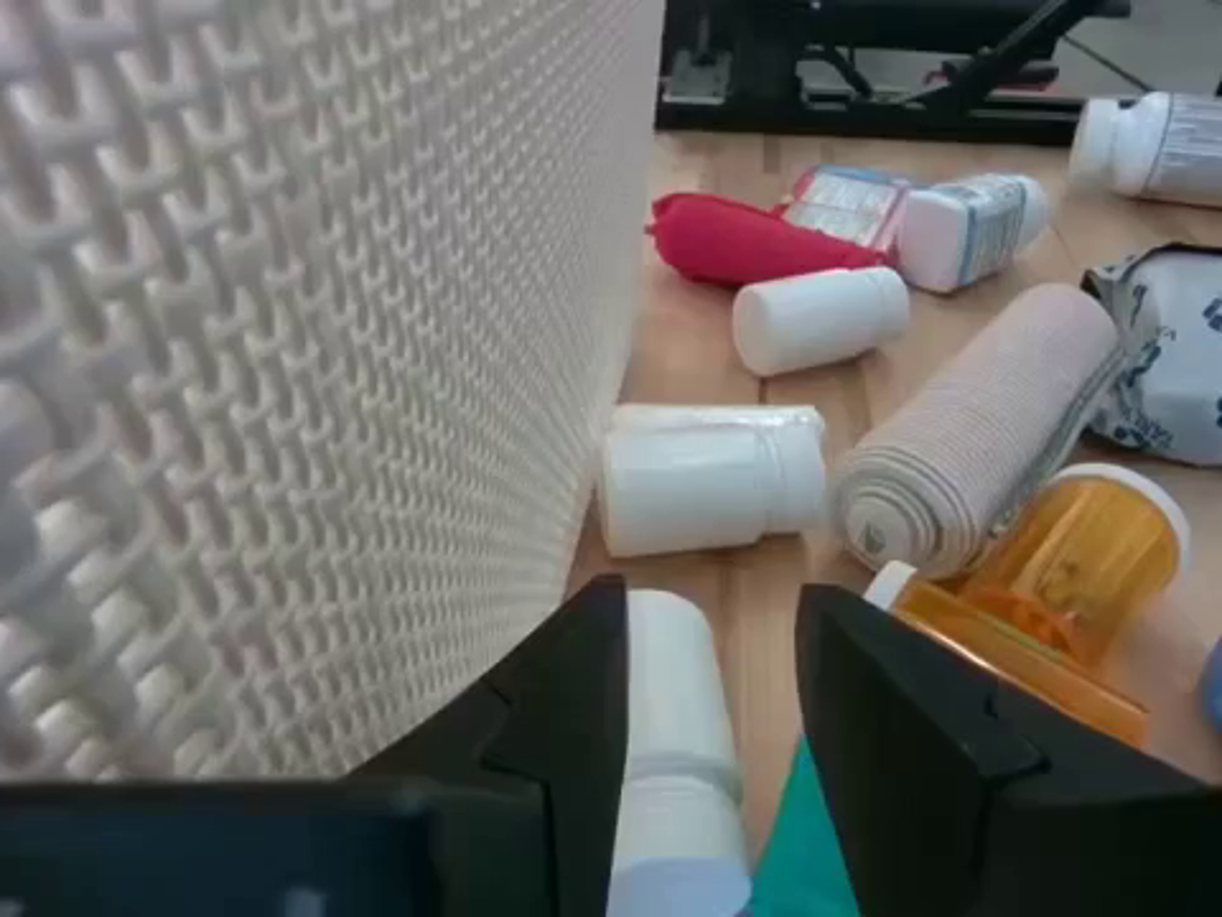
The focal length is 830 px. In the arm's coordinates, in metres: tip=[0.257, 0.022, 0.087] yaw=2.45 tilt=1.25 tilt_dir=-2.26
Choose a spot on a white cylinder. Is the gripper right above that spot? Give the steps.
White cylinder: at (815, 317)
Where the gripper would land: (687, 914)
Offset right in the image ≈ 0.061 m
Offset up in the image ≈ 0.223 m
Image right, in the arm's axes = (cos(yaw), sin(yaw)) = (cos(2.45), sin(2.45)) = (-0.770, 0.638)
Image up, in the arm's axes = (-sin(yaw), cos(yaw)) = (-0.638, -0.770)
Move = offset right × image right + offset up × image up = 0.061 × (-0.770, 0.638) + 0.223 × (-0.638, -0.770) = (-0.189, -0.133) m
Goal = tip + move = (0.257, 0.022) + (-0.189, -0.133) = (0.068, -0.111) m
Length of the move = √((-0.189)² + (-0.133)²) = 0.231 m
Lined up (within 0.02 m)? 0.231 ≥ 0.02, so no
